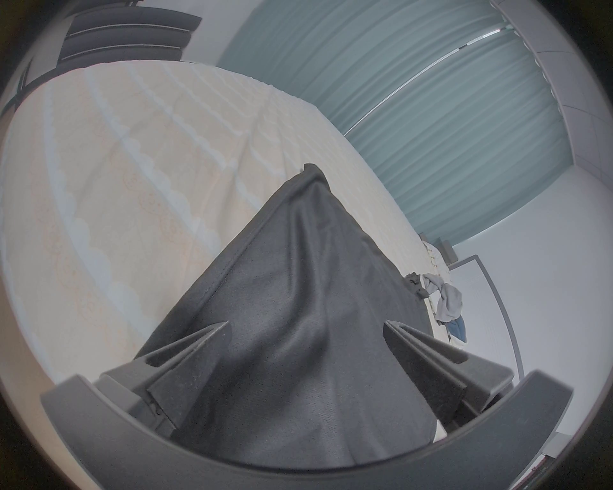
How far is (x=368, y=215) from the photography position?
1.426 feet

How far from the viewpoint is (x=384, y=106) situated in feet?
3.42

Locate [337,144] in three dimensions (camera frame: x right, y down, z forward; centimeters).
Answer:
(14.5, -45.6, 66.6)

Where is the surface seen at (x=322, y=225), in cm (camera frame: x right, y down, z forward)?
(2.3, -2.8, 22.5)

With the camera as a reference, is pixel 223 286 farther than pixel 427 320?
No

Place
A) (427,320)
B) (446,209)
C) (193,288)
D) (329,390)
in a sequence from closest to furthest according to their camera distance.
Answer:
(193,288)
(329,390)
(427,320)
(446,209)

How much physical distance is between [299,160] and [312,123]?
1.362ft

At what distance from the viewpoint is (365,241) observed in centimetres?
30.8

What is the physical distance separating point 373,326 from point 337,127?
159.2 centimetres

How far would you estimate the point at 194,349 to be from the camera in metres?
0.06

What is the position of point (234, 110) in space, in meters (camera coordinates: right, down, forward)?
(-0.132, -0.252, 0.240)

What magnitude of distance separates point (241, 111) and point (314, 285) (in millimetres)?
339

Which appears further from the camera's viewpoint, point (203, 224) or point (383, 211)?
point (383, 211)

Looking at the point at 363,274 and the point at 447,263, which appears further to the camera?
the point at 447,263

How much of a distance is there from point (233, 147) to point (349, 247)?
220 millimetres

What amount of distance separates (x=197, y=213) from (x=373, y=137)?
5.228ft

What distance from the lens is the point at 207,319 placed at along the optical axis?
0.09 metres

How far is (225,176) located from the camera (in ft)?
0.52

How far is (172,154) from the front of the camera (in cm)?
12.4

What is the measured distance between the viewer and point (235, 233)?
141 millimetres

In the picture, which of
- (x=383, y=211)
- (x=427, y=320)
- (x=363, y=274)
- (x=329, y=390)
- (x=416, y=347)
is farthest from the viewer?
(x=383, y=211)

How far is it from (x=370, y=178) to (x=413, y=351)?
2.879 feet

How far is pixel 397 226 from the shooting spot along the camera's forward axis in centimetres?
70.2
